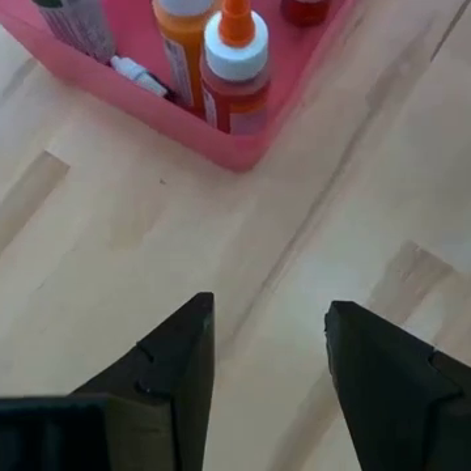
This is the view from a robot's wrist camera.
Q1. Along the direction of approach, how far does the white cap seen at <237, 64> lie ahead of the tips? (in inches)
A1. 3.6 inches

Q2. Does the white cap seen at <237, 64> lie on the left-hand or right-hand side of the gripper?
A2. left

